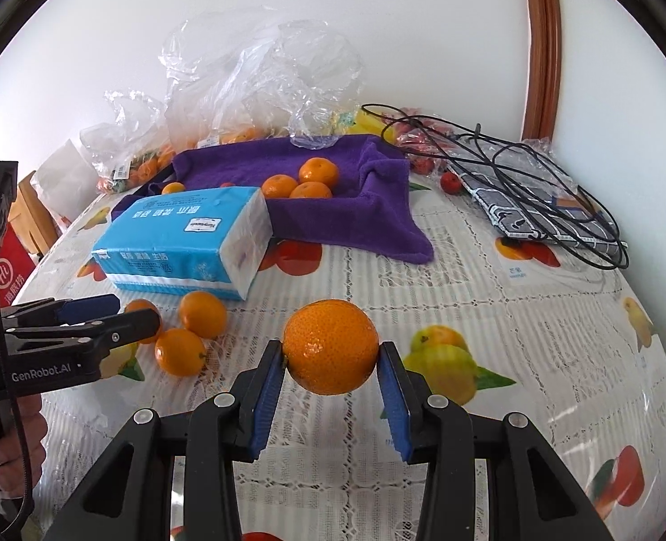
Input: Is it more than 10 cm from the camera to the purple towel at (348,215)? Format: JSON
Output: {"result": true}
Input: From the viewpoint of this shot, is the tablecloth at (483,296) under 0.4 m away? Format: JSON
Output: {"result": true}
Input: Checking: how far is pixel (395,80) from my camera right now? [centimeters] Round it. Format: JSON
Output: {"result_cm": 43}
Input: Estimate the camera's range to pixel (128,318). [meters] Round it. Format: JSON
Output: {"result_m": 0.13}
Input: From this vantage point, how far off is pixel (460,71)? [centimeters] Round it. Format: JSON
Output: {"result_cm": 40}
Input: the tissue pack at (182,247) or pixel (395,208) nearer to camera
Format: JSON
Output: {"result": "tissue pack at (182,247)"}
